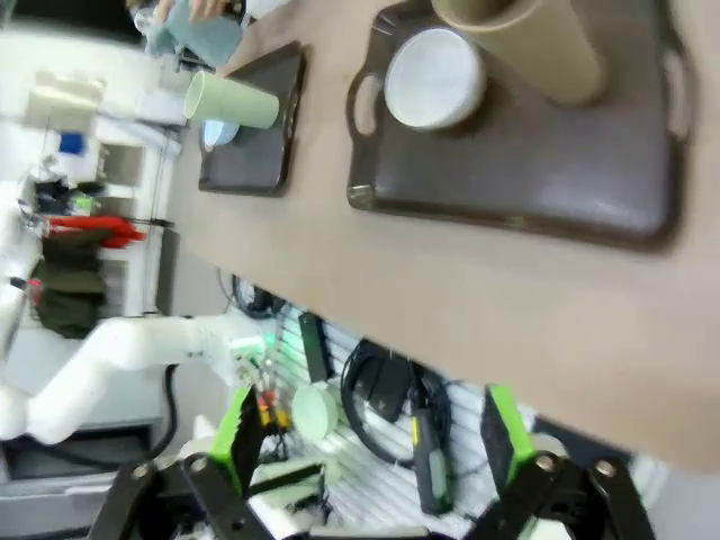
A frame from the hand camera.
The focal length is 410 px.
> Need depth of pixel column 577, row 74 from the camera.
About 10.7 inches
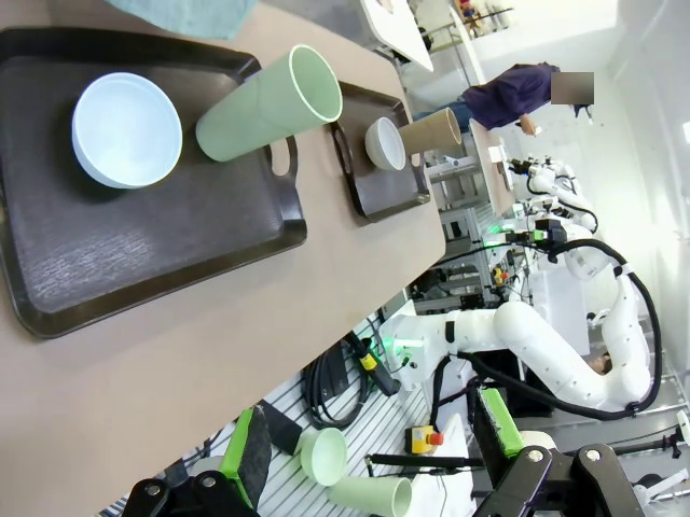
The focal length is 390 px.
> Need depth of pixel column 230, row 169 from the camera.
About 20.0 inches
